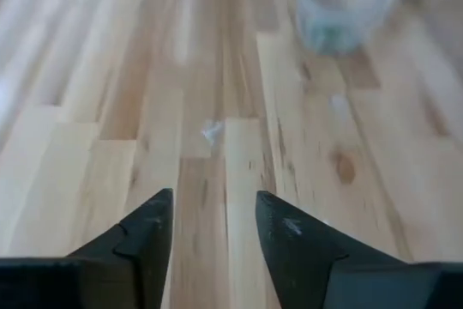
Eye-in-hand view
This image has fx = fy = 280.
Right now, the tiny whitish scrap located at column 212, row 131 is 178mm from the gripper tips.
